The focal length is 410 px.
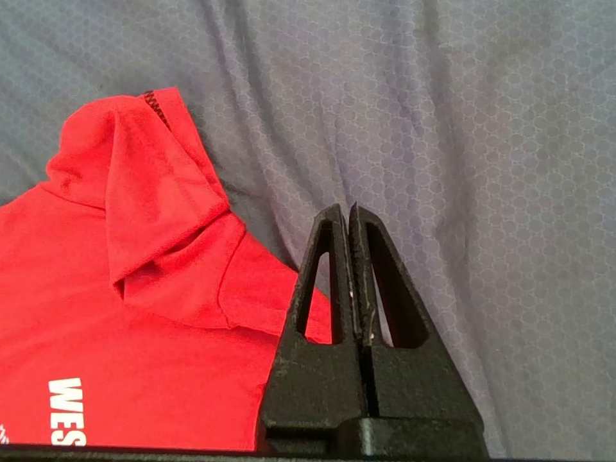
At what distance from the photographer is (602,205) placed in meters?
0.20

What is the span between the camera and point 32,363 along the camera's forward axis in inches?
9.95

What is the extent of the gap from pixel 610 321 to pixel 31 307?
1.080 ft

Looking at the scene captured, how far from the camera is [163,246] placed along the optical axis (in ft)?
0.71

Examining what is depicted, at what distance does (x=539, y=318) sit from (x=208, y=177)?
188mm

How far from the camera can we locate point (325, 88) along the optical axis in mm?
243

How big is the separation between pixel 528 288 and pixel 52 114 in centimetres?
32.9

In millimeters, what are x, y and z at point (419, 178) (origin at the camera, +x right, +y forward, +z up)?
(61, 225, 29)

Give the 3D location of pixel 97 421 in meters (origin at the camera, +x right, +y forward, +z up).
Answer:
(-0.124, 0.241, -0.112)

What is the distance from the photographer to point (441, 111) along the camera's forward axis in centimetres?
22.8

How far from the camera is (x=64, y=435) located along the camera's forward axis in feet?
0.78

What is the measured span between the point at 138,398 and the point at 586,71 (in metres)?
0.31

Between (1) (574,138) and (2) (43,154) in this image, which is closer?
(1) (574,138)

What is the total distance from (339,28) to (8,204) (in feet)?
0.79

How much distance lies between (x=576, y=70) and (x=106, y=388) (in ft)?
1.06

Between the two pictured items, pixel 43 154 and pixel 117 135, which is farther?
pixel 43 154

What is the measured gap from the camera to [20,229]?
10.41 inches

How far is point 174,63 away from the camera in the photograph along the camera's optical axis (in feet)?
0.89

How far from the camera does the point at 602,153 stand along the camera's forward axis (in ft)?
0.68

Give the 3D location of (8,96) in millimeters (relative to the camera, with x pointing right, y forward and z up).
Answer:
(-225, 308, 101)

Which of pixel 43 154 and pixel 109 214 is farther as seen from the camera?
pixel 43 154
